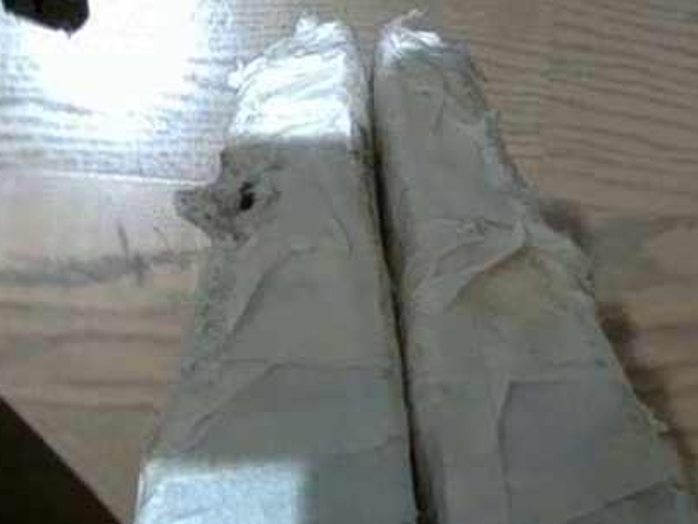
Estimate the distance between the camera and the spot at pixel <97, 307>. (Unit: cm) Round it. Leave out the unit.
62

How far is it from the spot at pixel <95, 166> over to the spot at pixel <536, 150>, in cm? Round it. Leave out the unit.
25

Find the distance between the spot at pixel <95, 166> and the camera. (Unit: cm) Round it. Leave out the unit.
61

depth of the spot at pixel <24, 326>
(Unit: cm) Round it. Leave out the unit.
62

